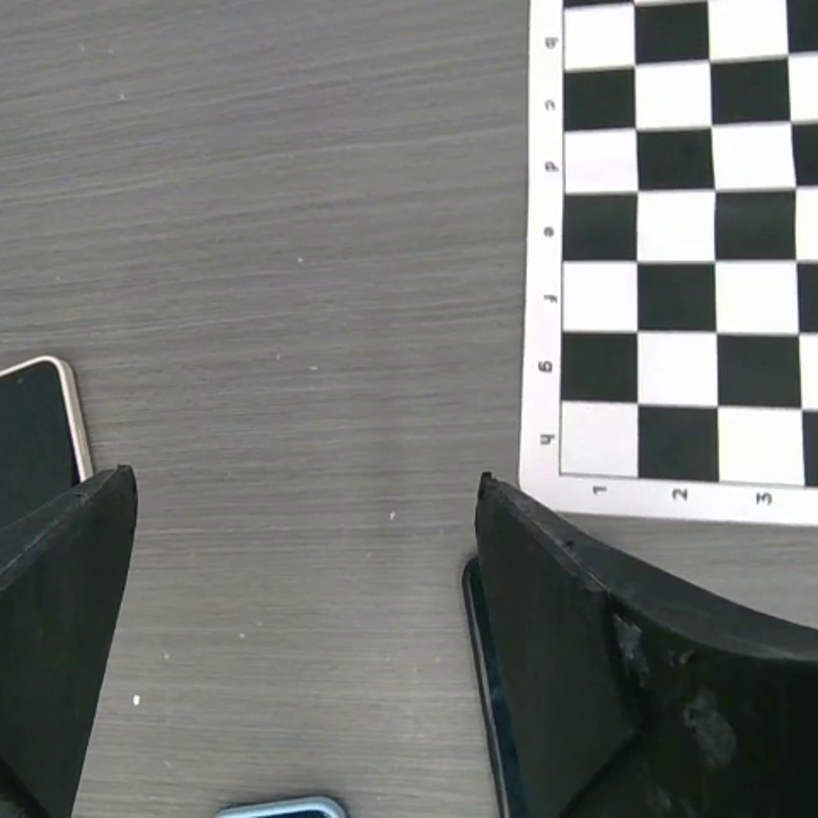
### From fingertips to the phone at 23,430, what's the distance, in centimeters? Answer in JSON.
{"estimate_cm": 33}

